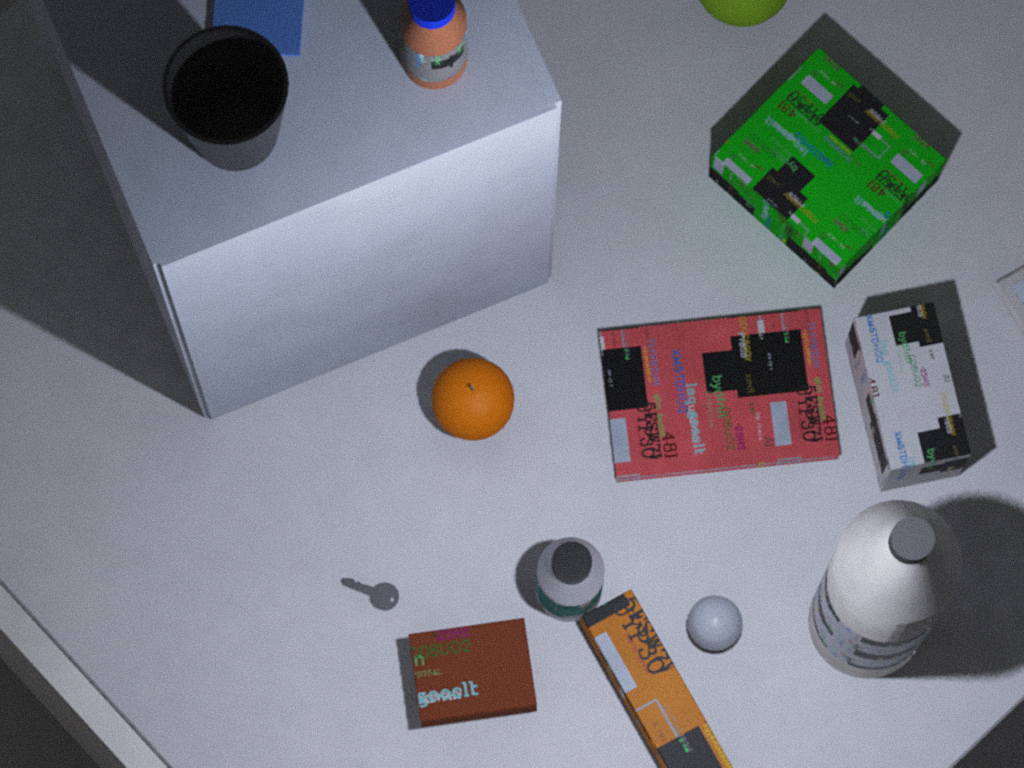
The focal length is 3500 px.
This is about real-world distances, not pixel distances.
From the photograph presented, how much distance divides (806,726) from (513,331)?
1.251ft

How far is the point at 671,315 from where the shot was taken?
273.6 cm

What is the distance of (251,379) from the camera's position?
2.651m

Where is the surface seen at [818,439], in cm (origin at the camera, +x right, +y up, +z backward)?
(23.6, -4.3, -269.9)

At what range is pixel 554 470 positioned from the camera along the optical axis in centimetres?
270.5

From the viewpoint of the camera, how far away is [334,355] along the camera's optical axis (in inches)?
105.68

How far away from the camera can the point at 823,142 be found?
2.713 meters

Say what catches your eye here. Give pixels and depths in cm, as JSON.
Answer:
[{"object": "bottle", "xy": [884, 588], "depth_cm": 241.7}, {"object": "box", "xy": [826, 167], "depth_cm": 270.8}]

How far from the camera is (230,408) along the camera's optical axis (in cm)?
270.5

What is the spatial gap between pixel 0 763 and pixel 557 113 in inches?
46.58

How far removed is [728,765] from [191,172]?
2.093 ft

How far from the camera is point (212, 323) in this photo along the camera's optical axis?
2471 millimetres

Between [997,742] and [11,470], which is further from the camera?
[997,742]

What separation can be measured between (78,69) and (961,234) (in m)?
0.772

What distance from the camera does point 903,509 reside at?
2438 mm

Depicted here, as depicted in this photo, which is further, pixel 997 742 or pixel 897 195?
pixel 997 742

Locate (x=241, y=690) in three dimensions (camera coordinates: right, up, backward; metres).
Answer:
(-0.205, -0.233, -2.661)

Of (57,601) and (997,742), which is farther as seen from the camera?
(997,742)
